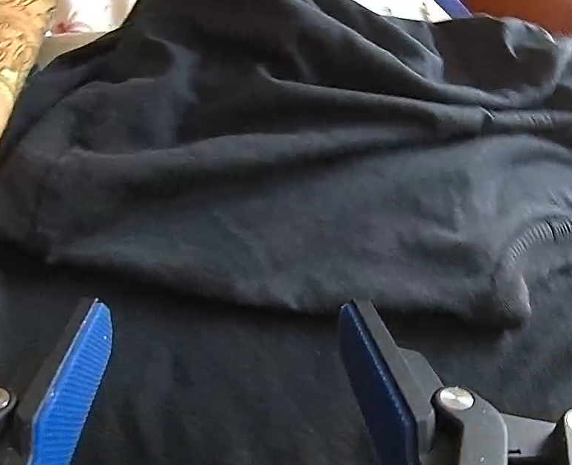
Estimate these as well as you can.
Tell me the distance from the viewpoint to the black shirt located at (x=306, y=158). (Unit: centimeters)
17.4 cm
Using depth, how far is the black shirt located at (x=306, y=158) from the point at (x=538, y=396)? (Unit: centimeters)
13.1 cm
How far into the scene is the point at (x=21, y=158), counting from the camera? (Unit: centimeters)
13.6 cm
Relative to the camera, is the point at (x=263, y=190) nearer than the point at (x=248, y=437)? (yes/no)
no
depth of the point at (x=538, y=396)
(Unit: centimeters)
14.8 cm
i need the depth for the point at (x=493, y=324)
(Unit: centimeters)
16.1 cm
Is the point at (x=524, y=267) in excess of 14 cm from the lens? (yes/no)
yes
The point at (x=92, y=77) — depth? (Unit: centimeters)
17.7 cm
